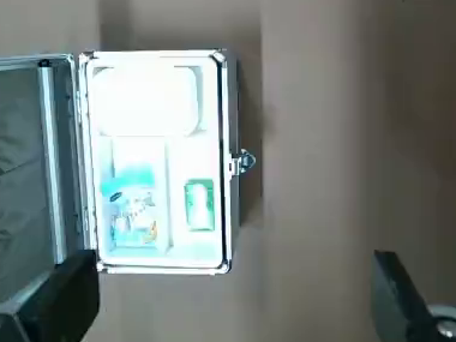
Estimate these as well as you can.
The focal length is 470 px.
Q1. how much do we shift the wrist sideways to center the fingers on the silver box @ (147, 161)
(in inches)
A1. Roughly 5.2 in left.

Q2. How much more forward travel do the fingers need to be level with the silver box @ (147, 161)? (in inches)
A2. Roughly 14.8 in ahead of the tips.

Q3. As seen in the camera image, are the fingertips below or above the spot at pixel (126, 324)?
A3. The fingertips appear above the spot at pixel (126, 324) in the camera image.

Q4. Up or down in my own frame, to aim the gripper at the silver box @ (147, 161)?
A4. Shift down.

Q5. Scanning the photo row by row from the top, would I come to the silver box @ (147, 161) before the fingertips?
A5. Yes.

